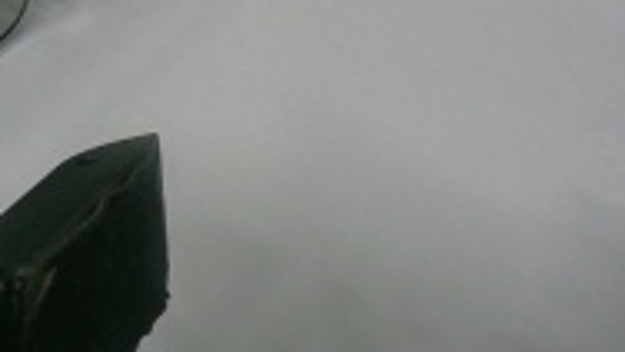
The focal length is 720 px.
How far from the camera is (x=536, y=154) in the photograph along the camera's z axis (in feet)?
0.48

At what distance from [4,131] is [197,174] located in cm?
4.3

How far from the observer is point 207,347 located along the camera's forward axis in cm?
12.5

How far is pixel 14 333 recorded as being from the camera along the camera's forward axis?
65mm

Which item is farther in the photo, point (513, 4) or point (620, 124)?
point (513, 4)

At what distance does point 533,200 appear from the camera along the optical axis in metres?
0.14

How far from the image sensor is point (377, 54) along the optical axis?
16.4 cm

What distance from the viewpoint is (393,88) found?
15.8 cm

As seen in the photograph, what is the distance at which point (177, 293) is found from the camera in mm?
131

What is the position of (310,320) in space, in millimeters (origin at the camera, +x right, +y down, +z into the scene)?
(0, 25, 127)

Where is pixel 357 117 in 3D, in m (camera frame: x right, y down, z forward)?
(0.010, -0.012, 0.153)

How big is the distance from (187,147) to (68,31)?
4.7 cm

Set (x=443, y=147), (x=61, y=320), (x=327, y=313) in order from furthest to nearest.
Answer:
(x=443, y=147) → (x=327, y=313) → (x=61, y=320)

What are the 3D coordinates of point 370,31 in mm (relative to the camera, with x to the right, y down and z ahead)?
(14, -34, 169)

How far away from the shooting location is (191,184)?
14.5 centimetres

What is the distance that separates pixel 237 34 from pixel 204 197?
0.150ft

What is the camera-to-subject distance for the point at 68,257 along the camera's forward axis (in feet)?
0.23

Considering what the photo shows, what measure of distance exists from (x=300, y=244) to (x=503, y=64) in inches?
2.54

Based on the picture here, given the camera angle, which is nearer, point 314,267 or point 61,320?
point 61,320

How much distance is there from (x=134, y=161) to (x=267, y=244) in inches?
2.14

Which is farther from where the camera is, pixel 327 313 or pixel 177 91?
pixel 177 91

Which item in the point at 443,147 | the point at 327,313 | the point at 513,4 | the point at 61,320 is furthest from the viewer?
the point at 513,4

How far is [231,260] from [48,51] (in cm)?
7.1
